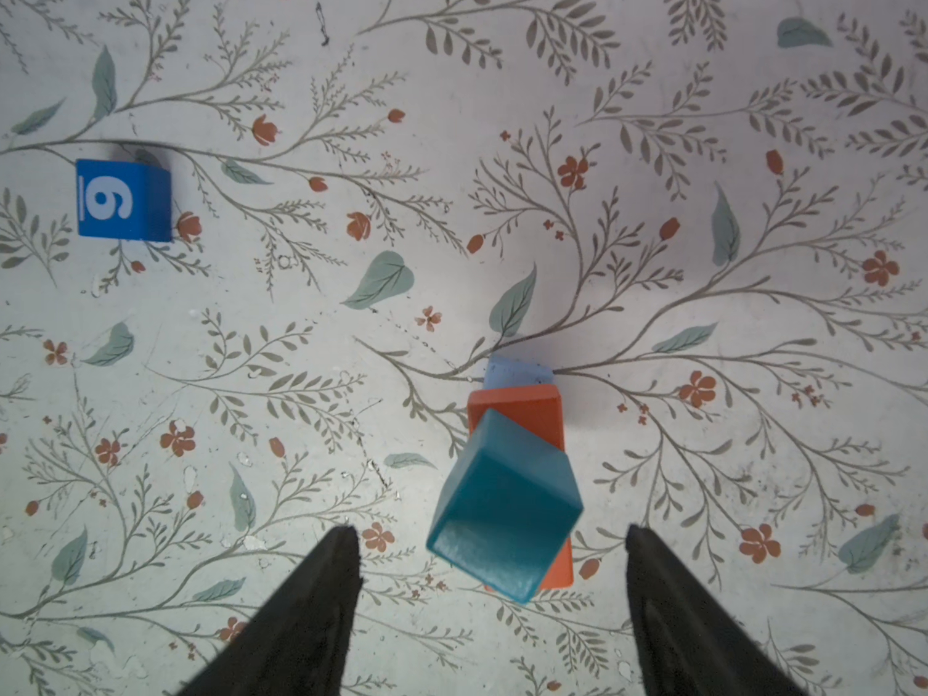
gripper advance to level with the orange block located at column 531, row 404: 40 mm
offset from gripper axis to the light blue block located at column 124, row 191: Left: 151 mm and up: 54 mm
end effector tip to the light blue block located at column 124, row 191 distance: 197 mm
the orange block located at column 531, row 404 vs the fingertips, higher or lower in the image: Higher
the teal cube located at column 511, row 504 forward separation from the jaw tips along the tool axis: 6 mm
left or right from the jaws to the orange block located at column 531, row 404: Right
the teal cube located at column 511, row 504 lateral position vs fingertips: Right: 5 mm
